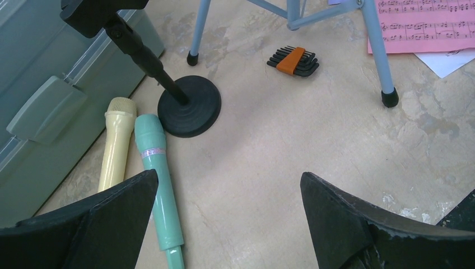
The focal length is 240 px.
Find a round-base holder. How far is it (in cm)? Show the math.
Position in the image: (187, 120)
Edge pixels: (165, 130), (213, 84)
Apparent size = √((213 − 165)² + (130 − 84)²) = 66 px
True size ≈ 10.8 cm
Distance = focal length × true size ÷ apparent size = 240 × 10.8 ÷ 66 = 39.3 cm
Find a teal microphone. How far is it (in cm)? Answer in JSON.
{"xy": [150, 142], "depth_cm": 36.0}
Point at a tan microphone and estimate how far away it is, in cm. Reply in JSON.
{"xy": [121, 114], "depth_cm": 38.5}
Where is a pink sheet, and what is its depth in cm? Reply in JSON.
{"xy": [426, 25], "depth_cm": 35.6}
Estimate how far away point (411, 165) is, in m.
0.30
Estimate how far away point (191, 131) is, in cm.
37.9
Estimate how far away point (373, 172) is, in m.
0.31
